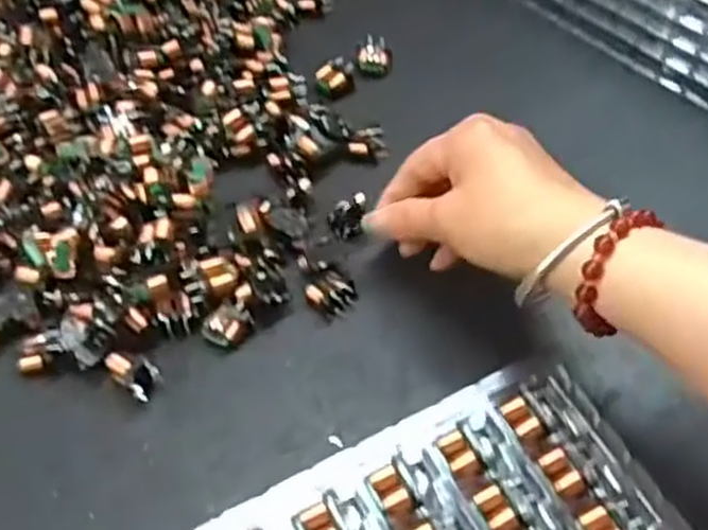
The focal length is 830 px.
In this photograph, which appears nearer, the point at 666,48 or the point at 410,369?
the point at 410,369

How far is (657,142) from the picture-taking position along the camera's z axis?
1.573 feet

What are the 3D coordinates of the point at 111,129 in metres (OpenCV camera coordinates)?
(-0.131, -0.074, 0.453)

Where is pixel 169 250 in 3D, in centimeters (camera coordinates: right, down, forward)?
(-8.9, -0.7, 40.3)

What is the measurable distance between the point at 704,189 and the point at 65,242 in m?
0.35

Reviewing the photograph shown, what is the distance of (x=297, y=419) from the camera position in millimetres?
384

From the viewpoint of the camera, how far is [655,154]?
0.48m

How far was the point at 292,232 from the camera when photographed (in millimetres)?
426

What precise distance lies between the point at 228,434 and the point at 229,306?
6.1 cm

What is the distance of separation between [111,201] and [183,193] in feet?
0.12

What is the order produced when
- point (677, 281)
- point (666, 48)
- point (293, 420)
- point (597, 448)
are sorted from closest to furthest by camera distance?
point (677, 281) < point (597, 448) < point (293, 420) < point (666, 48)

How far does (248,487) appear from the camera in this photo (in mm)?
365

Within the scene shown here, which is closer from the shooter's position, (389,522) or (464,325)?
(389,522)

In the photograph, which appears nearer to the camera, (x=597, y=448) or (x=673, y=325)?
(x=673, y=325)

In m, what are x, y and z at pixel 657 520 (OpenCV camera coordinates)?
(0.119, 0.100, 0.320)

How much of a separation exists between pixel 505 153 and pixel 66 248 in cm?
20.9

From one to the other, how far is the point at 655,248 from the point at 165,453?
0.23 m

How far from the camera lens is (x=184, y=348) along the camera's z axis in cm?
40.2

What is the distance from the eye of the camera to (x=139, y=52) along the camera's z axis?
48.9 cm

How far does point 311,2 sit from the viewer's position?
1.781 feet

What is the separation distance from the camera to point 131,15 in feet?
1.59

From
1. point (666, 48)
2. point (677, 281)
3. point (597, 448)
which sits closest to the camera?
point (677, 281)

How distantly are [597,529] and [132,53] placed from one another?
36.1 centimetres
